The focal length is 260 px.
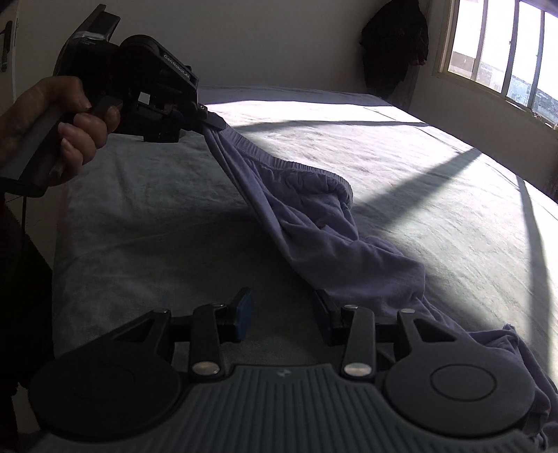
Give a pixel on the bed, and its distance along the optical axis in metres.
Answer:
[436, 181], 0.565 metres

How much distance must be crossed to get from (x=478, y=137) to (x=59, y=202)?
106.64 inches

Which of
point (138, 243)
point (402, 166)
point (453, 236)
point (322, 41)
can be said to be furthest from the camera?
point (322, 41)

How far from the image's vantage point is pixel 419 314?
0.084m

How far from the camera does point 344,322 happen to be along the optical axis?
0.096 meters

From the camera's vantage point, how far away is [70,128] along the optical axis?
0.136m

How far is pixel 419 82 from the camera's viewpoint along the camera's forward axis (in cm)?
201.4

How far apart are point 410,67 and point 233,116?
233.2cm

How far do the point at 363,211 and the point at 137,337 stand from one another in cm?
34.6

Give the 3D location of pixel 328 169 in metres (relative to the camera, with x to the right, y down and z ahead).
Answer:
(0.089, -0.120, 0.481)

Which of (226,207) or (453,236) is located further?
(453,236)

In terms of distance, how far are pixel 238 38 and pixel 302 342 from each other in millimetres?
1904

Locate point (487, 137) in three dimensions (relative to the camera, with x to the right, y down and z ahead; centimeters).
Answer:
(185.9, -85.8, 168.0)

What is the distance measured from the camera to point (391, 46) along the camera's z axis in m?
1.768

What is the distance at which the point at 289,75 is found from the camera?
5.969ft

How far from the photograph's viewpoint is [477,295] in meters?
0.251

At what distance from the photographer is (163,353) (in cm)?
6.9

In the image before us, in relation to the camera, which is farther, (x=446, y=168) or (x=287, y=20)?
(x=287, y=20)
